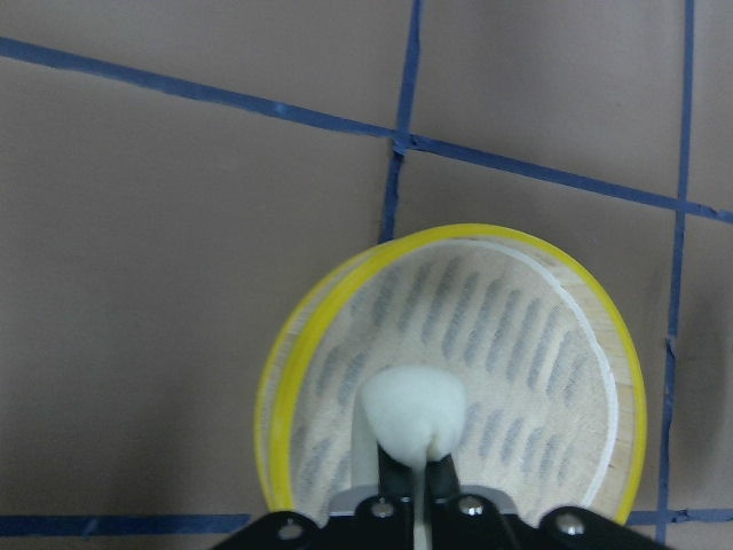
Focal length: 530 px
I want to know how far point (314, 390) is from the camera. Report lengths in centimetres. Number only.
28.8
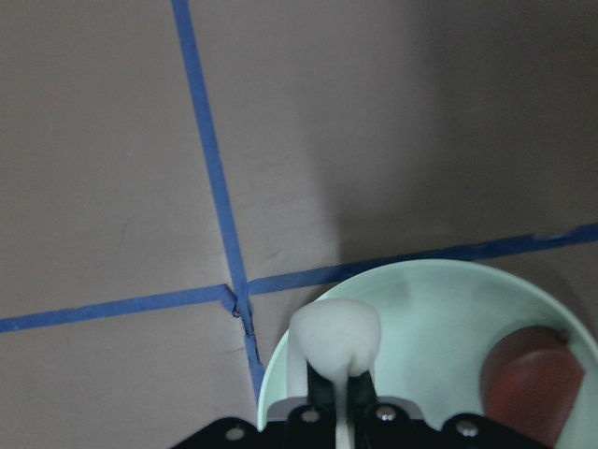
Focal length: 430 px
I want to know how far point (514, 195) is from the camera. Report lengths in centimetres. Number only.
24.3
